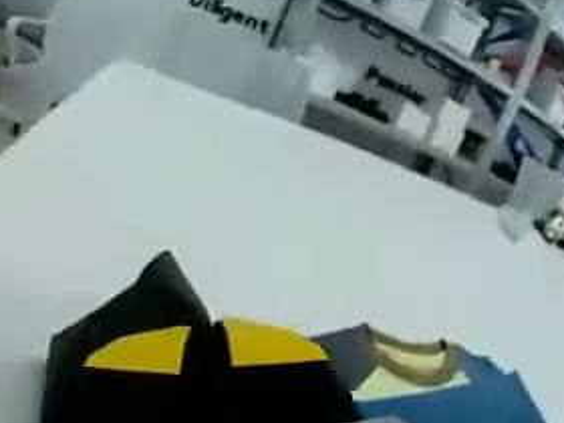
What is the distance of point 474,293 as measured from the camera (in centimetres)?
63.4

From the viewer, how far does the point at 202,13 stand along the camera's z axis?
2.36 metres

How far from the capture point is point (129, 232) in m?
0.39

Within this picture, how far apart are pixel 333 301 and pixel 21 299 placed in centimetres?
30.2

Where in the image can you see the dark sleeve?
[131,323]

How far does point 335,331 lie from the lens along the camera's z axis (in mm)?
393

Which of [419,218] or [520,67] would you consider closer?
[419,218]

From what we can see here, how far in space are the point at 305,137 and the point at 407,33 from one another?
4.688 ft

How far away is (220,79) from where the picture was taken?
1104 millimetres

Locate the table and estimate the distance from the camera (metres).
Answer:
(214, 174), 0.597 metres

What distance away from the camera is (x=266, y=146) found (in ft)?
2.71

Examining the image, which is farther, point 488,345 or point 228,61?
point 228,61

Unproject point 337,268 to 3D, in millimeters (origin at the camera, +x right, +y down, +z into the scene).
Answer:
(68, 70, 514)

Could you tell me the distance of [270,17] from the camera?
2.47 metres

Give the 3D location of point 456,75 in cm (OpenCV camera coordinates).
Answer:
(134.9, -94.7, 292.7)

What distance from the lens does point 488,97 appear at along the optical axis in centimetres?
303.1

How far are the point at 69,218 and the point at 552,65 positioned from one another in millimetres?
3819

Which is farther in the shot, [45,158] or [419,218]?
[419,218]

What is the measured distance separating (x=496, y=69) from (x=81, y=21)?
2609mm
